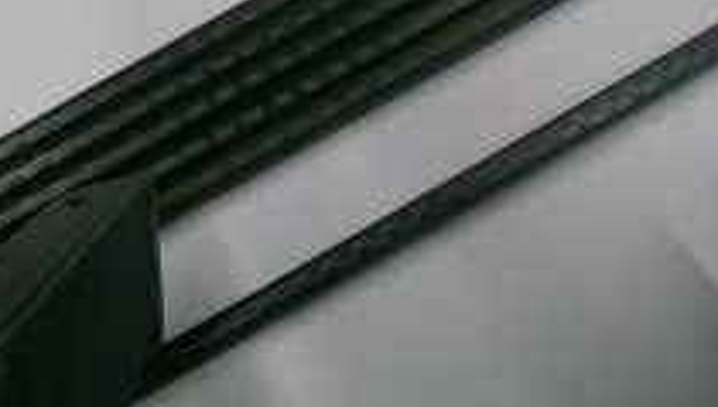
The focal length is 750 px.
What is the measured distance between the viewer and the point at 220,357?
0.105 m

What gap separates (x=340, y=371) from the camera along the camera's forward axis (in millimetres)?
103

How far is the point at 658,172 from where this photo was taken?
4.40 inches

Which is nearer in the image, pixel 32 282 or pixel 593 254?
pixel 32 282

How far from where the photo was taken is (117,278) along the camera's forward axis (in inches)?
3.07

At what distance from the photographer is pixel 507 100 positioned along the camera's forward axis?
117 millimetres

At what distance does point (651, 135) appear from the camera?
114mm

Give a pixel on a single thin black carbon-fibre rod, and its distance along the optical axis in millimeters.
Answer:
[610, 111], 115 millimeters

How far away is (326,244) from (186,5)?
0.160ft

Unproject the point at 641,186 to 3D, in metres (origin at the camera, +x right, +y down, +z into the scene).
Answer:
(0.043, -0.003, 0.111)

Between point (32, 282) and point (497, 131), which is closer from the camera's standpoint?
point (32, 282)

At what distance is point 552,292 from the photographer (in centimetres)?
10.6

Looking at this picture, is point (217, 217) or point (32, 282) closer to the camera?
point (32, 282)

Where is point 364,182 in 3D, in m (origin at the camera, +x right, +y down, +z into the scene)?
(0.001, -0.003, 0.113)

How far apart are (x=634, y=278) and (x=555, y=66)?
0.118 ft

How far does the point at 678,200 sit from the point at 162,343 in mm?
78

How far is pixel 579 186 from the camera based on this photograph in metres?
0.111

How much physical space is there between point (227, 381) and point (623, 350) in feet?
0.180
